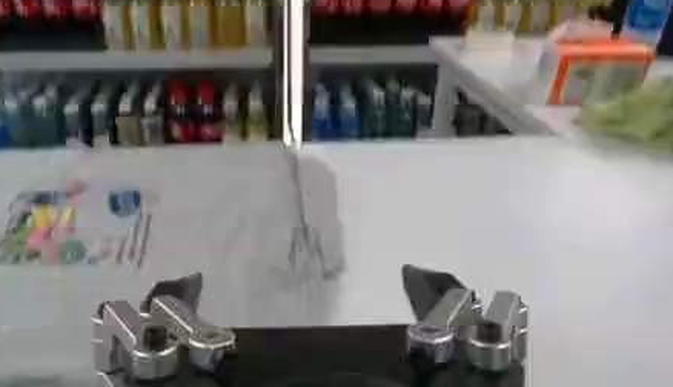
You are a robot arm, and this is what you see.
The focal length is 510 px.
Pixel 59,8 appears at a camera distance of 118.2 cm.
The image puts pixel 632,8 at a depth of 92.4 cm.
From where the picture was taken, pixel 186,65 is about 126.8 cm away.
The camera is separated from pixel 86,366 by 33.0 cm.
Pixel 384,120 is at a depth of 145.8 cm.
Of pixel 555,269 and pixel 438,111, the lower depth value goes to pixel 555,269.
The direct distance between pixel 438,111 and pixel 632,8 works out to 46.0 cm.
